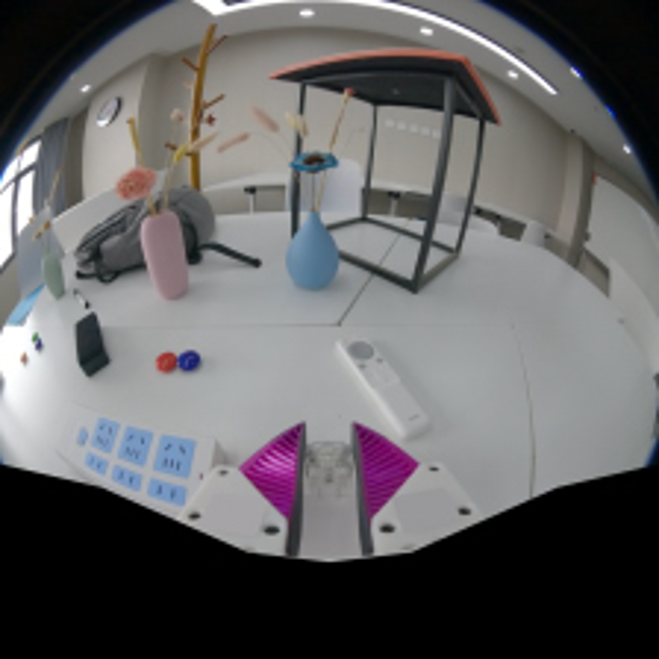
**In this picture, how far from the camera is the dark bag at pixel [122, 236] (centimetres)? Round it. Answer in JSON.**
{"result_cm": 41}

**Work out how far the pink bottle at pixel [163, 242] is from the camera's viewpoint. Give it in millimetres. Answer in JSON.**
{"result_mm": 332}

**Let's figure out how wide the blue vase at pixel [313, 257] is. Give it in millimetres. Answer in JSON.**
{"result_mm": 81}

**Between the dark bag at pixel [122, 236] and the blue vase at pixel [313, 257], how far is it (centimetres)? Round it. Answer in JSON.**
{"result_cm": 46}

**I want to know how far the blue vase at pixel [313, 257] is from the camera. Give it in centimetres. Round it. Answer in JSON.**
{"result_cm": 40}

